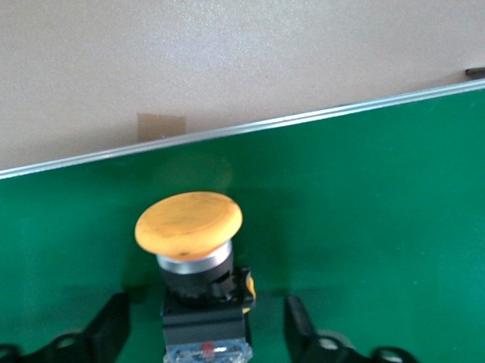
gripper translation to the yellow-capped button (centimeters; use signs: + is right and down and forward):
0, -5, -4
